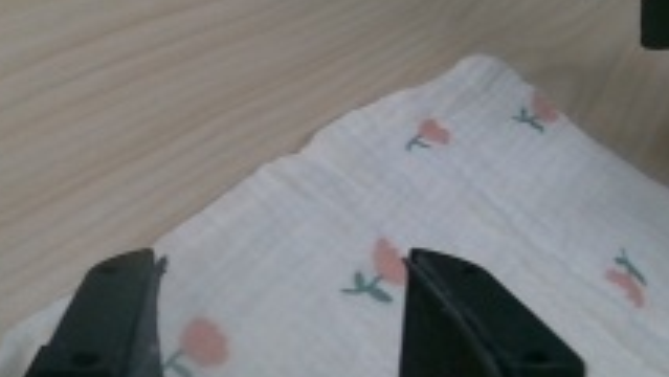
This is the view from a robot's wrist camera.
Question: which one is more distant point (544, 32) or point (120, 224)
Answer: point (544, 32)

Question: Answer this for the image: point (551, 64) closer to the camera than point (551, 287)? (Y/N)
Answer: N

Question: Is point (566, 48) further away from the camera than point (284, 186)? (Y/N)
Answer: Y

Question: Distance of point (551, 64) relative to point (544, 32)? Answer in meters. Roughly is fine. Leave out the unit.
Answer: 0.03

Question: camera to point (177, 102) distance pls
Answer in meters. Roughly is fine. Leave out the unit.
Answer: 0.24

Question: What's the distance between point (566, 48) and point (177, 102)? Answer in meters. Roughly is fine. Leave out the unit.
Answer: 0.24

